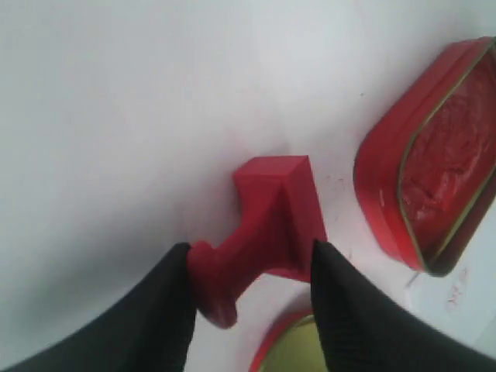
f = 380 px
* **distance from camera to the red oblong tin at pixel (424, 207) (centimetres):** 20.4
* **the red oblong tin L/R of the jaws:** right
